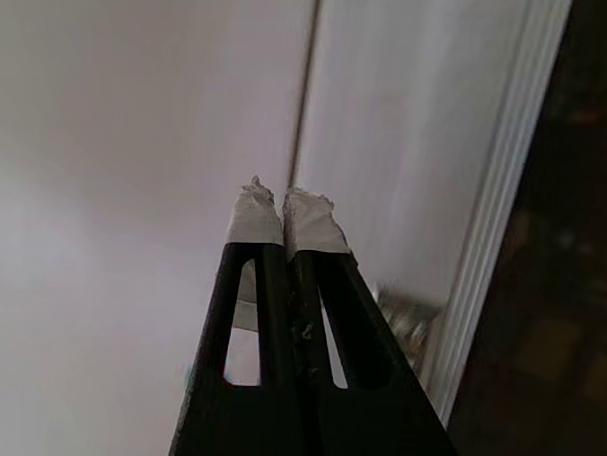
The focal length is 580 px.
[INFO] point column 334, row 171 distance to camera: 17.1 in
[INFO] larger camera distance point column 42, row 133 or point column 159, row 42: Point column 42, row 133
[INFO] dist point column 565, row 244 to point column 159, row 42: 14.0 in
